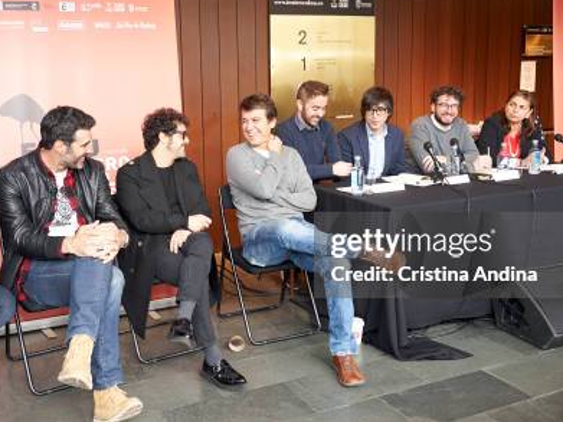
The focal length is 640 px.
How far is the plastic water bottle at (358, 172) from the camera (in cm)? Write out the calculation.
Endpoints: (356, 155), (357, 194)
True span ≈ 20.5 cm
Span in pixels = √((357 - 356)² + (194 - 155)²) = 39 px
Depth = focal length · true span / span in pixels = 640 · 20.5 / 39 = 336.4 cm
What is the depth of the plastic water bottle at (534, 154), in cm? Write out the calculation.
Endpoints: (537, 139), (531, 174)
True span ≈ 20.8 cm
Span in pixels = √((537 - 531)² + (174 - 139)²) = 36 px
Depth = focal length · true span / span in pixels = 640 · 20.8 / 36 = 369.8 cm
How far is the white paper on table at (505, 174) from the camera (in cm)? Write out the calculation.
Endpoints: (491, 175), (520, 174)
True span ≈ 16.3 cm
Span in pixels = √((520 - 491)² + (175 - 174)²) = 29 px
Depth = focal length · true span / span in pixels = 640 · 16.3 / 29 = 359.7 cm
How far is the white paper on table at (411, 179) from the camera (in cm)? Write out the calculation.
Endpoints: (383, 179), (433, 181)
True span ≈ 28.2 cm
Span in pixels = √((433 - 383)² + (181 - 179)²) = 50 px
Depth = focal length · true span / span in pixels = 640 · 28.2 / 50 = 361.0 cm
